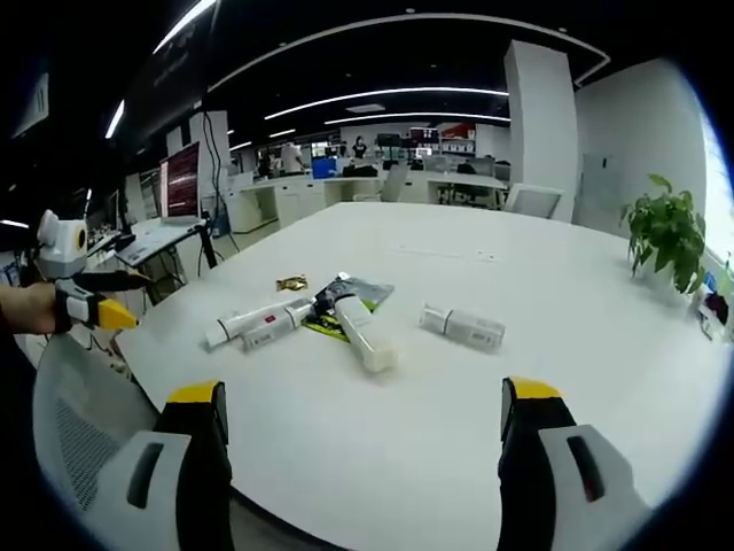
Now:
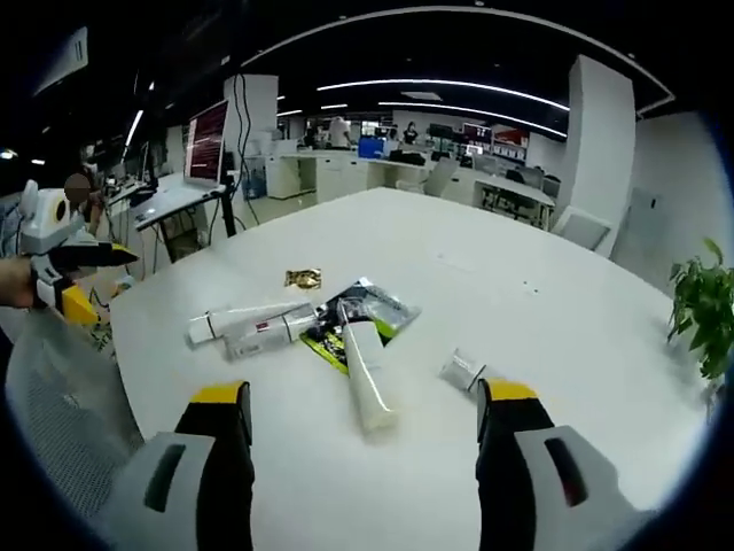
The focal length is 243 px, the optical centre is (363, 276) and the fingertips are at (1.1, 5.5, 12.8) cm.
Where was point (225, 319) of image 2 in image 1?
[235, 322]
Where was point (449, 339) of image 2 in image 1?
[420, 300]
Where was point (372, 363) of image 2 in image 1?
[361, 320]
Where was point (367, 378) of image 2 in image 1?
[358, 333]
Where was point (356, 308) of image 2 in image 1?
[340, 291]
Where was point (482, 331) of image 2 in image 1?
[448, 292]
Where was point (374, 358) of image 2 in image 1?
[362, 318]
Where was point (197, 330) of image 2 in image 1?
[213, 334]
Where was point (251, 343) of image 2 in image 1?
[263, 333]
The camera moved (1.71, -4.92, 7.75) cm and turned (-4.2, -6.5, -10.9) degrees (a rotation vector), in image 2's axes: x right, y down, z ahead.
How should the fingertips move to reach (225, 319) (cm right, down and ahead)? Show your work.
Match in image 1: (235, 322)
Lens distortion: noticeable, but triangulation still works here
Without the rotation = (235, 322) rotated by (4.2, 6.5, 10.9) degrees = (265, 281)
Parallax in x = 265 − 225 = 40 px
Pixels from centre = 265 − 363 = -98 px
Depth = (focal length × move right − pixels from centre × move ahead) ÷ parallax = (243 × 1.71 − (-98) × 7.75) ÷ 40 = (415.53 − (-759.5)) ÷ 40 = 1175.03 ÷ 40 = 29.4 cm
Right of the camera ≈ -19.1 cm
Down from the camera ≈ 6.0 cm
Offset = (right, down, depth) − fingertips = (-19.1, 6.0, 29.4) − (1.1, 5.5, 12.8) = (-20.2, 0.5, 16.6) cm
Would closing now pinch that exact spot? no
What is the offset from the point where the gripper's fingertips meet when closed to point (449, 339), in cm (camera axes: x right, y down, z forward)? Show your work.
Match in image 1: (420, 300)
Lens distortion: small
Without the rotation = (420, 300) rotated by (4.2, 6.5, 10.9) degrees = (445, 296)
Parallax in y = 296 − 339 = -43 px
Pixels from centre = 296 − 276 = 20 px
Depth = (focal length × move down − pixels from centre × move ahead) ÷ parallax = (243 × (-4.92) − 20 × 7.75) ÷ (-43) = (-1195.56 − 155) ÷ (-43) = -1350.56 ÷ (-43) = 31.4 cm
Right of the camera ≈ 11.8 cm
Down from the camera ≈ 8.6 cm
Offset = (right, down, depth) − fingertips = (11.8, 8.6, 31.4) − (1.1, 5.5, 12.8) = (10.7, 3.1, 18.6) cm
Would closing now pinch that exact spot? no
